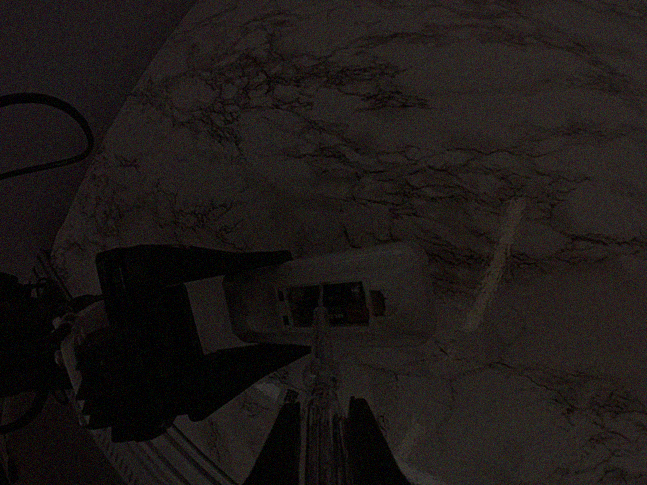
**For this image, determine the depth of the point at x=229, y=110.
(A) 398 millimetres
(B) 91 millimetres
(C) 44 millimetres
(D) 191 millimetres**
(A)

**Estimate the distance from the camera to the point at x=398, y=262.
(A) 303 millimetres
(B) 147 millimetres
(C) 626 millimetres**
(B)

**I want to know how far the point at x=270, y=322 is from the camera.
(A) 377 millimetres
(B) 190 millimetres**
(B)

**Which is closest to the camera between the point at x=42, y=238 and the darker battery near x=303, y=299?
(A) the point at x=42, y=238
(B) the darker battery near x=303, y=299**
(B)

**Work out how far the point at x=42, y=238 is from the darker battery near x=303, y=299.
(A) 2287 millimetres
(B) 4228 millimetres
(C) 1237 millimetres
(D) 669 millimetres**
(D)

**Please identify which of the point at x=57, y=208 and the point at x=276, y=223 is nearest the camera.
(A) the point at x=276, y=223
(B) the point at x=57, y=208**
(A)

